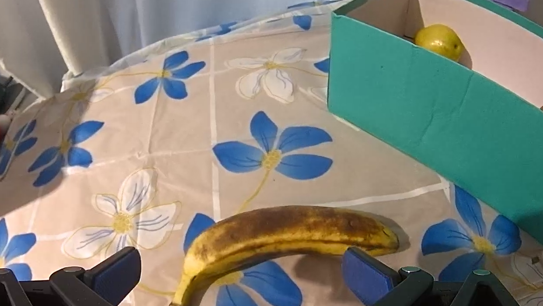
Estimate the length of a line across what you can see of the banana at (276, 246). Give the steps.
Actual size ~ 14.1 cm
Edges: (179, 282), (365, 215)
Apparent size = sqrt((365 - 179)**2 + (282 - 215)**2) = 198 px
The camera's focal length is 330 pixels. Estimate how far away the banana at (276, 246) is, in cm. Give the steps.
Depth = focal length * actual size / apparent size = 330 * 14.1 / 198 = 23.5 cm
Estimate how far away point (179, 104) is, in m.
0.370
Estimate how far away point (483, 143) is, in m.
0.204
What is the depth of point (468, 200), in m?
0.238
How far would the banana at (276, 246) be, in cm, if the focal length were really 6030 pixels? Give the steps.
Depth = focal length * actual size / apparent size = 6030 * 14.1 / 198 = 429.4 cm
